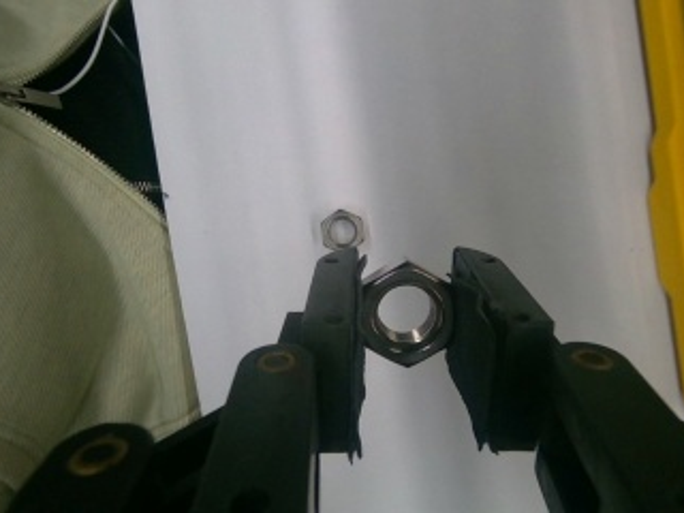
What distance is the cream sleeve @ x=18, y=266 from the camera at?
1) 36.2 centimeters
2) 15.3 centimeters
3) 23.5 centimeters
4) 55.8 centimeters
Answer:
3
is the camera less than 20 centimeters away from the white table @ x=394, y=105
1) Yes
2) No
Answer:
2
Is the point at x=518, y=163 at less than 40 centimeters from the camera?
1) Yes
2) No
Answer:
1
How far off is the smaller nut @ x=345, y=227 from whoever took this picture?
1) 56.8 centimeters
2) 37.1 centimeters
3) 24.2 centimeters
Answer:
3
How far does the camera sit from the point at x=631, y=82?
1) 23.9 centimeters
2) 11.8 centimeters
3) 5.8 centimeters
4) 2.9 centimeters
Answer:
1
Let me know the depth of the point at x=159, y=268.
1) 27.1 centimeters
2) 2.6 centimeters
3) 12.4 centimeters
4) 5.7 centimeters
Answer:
1
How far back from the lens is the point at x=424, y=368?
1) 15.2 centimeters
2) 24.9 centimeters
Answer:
2
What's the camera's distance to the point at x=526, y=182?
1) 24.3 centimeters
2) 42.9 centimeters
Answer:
1
